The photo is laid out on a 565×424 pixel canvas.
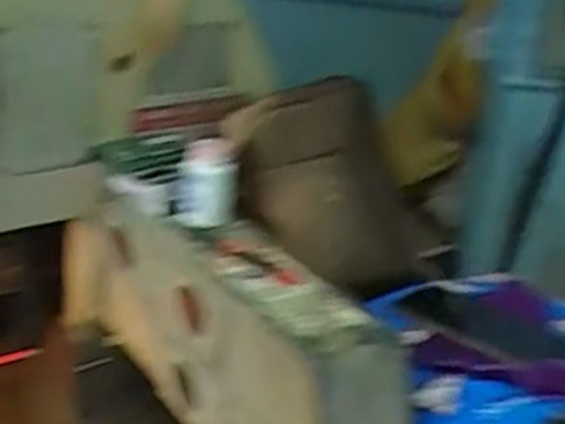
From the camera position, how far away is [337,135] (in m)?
0.908

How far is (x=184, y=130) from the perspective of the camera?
2.962 ft

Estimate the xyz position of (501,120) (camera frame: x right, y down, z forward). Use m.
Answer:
(0.437, -0.185, 1.685)

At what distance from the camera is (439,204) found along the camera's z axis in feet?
6.117

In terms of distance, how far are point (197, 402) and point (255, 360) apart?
0.100 m

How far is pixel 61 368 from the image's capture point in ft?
3.060

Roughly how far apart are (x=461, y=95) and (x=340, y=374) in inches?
47.91

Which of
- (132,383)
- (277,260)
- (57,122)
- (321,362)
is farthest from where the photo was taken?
(132,383)

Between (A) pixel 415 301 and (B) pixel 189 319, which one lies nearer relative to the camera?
(B) pixel 189 319

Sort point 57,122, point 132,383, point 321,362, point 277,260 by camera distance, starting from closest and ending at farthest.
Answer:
point 321,362
point 277,260
point 57,122
point 132,383

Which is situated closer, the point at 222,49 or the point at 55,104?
the point at 55,104

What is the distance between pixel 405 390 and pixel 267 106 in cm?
34.0

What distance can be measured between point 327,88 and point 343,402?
39.0cm

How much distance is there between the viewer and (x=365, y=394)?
0.654 metres

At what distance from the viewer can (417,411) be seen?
70.5cm

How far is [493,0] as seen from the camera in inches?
65.51

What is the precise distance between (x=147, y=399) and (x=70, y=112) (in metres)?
0.326

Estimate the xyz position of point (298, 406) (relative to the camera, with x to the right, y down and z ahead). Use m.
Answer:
(0.013, 0.157, 0.666)

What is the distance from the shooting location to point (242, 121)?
35.85 inches

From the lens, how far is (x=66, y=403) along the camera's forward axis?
3.009 feet

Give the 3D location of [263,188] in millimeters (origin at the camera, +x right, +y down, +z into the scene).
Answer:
(-21, -26, 883)

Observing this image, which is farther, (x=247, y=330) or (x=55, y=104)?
(x=55, y=104)

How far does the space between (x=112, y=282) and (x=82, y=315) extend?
0.093 meters
